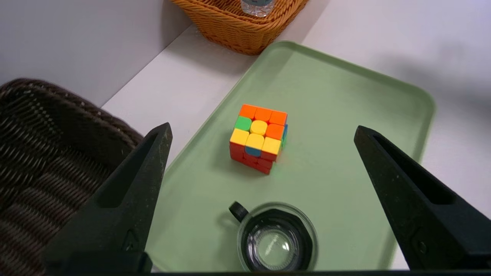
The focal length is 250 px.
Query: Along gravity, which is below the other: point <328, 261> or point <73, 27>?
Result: Point <328, 261>.
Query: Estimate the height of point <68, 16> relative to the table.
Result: 0.129 m.
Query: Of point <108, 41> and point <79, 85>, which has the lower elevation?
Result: Point <79, 85>.
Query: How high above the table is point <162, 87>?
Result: 0.000 m.
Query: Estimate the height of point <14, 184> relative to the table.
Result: 0.029 m.
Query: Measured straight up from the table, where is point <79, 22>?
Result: 0.117 m.
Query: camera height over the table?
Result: 0.296 m.
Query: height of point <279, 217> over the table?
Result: 0.035 m.
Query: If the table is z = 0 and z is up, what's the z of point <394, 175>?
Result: 0.208 m.
